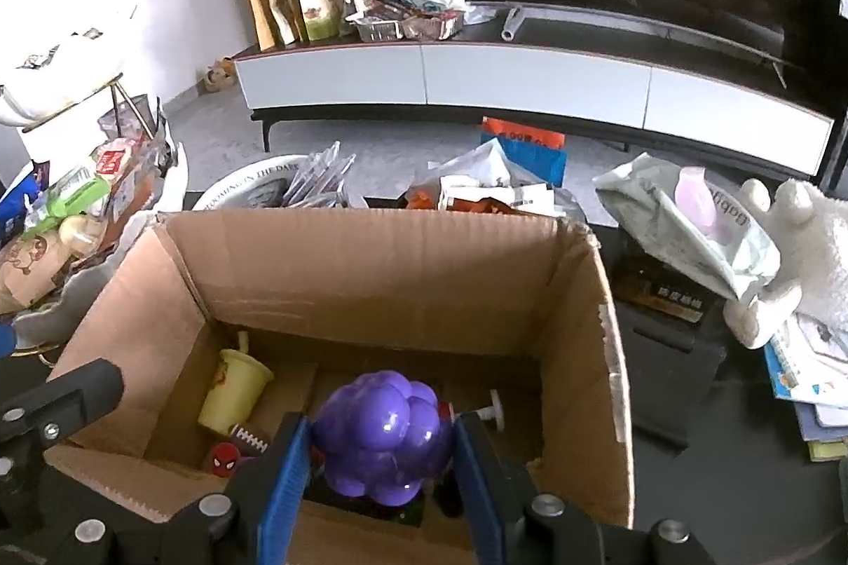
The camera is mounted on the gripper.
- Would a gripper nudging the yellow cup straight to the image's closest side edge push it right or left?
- Left.
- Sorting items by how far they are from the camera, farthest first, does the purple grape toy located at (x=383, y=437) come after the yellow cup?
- Yes.
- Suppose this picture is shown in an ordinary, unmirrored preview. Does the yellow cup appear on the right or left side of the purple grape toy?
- Left.
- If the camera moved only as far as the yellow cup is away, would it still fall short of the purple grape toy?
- No.
